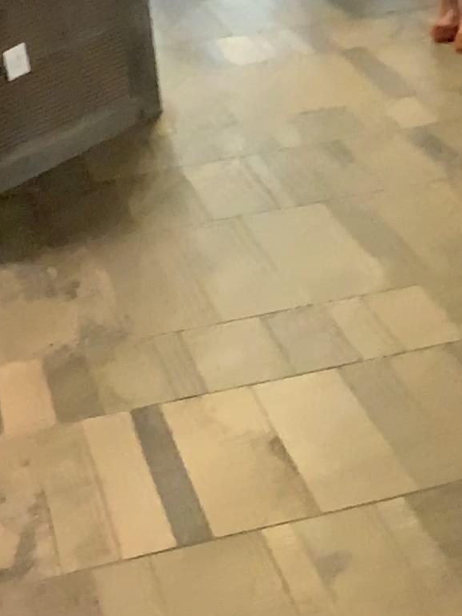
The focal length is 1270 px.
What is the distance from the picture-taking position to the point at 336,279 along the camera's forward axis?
318 cm

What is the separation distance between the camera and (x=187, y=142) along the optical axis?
412 centimetres

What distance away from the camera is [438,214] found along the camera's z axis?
3481 millimetres

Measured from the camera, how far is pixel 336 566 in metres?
2.17

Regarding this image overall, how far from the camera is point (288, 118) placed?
166 inches

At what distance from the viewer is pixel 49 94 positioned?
403 centimetres

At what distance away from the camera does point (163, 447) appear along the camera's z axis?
255 cm
